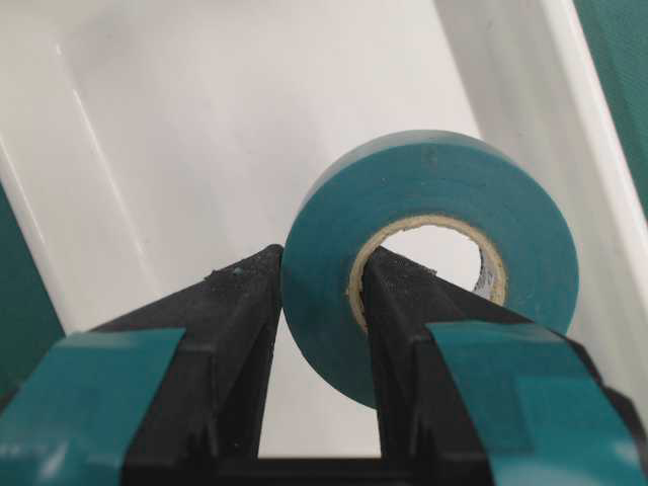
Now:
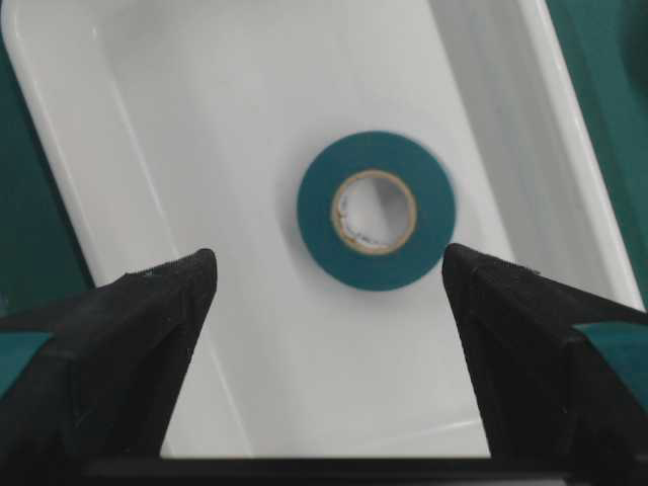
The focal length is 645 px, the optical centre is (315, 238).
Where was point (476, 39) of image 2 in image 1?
[493, 50]
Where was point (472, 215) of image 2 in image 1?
hidden
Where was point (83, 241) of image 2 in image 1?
[51, 286]
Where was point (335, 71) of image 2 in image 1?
[332, 87]
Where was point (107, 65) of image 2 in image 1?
[73, 82]
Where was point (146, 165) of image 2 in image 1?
[121, 194]
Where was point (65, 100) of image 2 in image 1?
[25, 126]
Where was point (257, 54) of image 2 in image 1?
[242, 68]
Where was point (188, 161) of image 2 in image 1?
[168, 189]
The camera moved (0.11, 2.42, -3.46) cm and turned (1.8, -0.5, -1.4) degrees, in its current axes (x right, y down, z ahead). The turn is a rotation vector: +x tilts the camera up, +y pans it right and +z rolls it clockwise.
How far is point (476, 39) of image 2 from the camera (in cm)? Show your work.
Same point in image 1: (493, 50)
Lens distortion: small
Without the rotation = (493, 50) rotated by (-1.8, 0.5, 1.4) degrees = (502, 76)
Shift in y = 76 - 39 = 37 px
Pixels from centre = 76 - 238 = -162 px
Depth = (focal length * move down - pixels from centre * move ahead) / shift = (645 * 2.42 - (-162) * (-3.46)) / 37 = (1560.9 - 560.52) / 37 = 1000.38 / 37 = 27.0 cm
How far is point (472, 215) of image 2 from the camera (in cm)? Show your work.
Same point in image 1: hidden, so can't triangulate
Depth by eye ~ 29.1 cm
